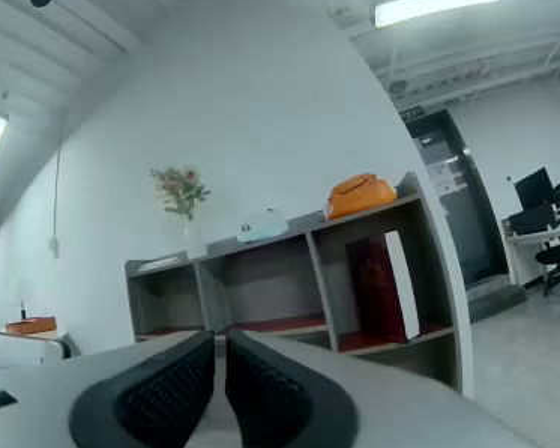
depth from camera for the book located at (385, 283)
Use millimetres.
Maybe 460mm.
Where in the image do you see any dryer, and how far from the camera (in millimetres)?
This photo doesn't show any dryer.
